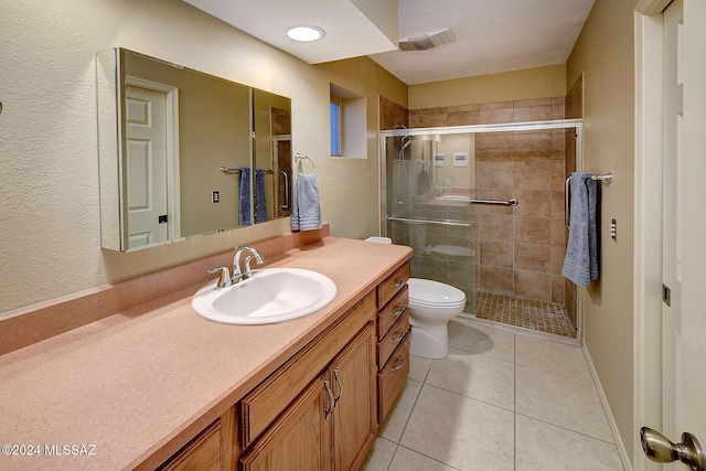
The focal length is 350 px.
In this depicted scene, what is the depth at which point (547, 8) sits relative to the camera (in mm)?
2049

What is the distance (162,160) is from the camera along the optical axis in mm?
1223

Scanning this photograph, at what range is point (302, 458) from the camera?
3.35ft

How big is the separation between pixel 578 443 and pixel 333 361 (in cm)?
131

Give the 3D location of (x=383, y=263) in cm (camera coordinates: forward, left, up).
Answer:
(162, -14, -13)

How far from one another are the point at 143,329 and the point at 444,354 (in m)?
1.89

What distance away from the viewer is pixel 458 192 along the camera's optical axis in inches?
120

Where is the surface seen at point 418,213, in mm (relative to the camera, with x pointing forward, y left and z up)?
(3156, -600, 202)

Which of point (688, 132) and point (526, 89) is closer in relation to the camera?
point (688, 132)

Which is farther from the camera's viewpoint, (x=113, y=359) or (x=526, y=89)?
(x=526, y=89)

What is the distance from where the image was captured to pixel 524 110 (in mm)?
3213

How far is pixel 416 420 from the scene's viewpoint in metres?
1.77

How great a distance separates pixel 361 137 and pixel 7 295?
2300mm

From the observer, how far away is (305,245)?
2021 millimetres

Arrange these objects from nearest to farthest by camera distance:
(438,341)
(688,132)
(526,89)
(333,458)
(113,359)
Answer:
(688,132), (113,359), (333,458), (438,341), (526,89)

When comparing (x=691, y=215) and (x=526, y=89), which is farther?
(x=526, y=89)

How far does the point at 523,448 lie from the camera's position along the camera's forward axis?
159 centimetres

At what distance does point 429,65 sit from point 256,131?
2.07 meters

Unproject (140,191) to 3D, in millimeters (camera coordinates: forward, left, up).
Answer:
(1158, 712, 148)

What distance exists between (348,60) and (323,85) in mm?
426

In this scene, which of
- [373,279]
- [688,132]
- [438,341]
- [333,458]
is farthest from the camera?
[438,341]

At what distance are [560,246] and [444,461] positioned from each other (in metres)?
2.38

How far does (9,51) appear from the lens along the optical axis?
876 mm
